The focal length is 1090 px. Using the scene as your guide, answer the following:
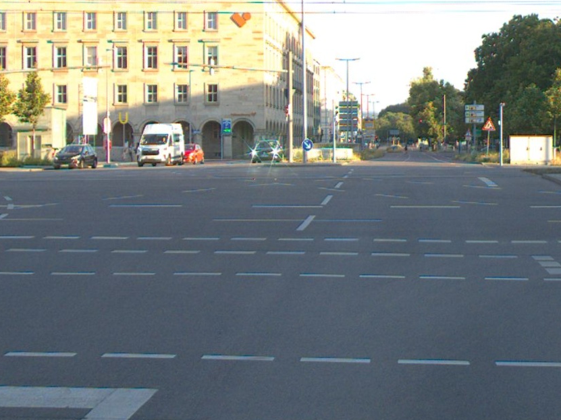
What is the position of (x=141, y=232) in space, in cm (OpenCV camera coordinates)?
(-217, 34, 1770)

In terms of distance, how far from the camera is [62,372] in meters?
7.45

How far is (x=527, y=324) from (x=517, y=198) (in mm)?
15797

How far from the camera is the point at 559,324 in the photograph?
921 cm

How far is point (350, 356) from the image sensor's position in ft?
26.1

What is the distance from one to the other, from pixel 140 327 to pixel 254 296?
1.96 metres

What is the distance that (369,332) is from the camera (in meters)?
8.88

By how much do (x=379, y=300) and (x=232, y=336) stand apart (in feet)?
7.56

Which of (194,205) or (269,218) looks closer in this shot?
(269,218)

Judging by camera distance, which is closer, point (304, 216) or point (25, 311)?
point (25, 311)

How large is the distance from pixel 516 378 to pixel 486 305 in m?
3.07

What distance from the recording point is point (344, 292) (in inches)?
436

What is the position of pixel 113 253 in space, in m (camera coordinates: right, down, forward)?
(-2.17, 0.53, 14.77)

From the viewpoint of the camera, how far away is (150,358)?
7812 mm

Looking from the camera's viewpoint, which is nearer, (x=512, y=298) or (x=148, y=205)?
(x=512, y=298)

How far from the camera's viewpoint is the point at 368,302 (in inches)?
411

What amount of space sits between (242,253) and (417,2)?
73.5 ft

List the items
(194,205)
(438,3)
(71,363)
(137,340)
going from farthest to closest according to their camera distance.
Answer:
(438,3), (194,205), (137,340), (71,363)

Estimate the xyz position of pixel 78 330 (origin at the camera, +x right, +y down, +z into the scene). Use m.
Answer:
(-1.58, 0.91, 9.00)

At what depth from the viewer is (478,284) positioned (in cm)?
1159

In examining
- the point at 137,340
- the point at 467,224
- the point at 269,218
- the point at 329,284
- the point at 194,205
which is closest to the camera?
the point at 137,340

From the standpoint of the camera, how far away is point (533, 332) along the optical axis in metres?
8.78

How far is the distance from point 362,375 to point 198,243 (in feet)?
29.3
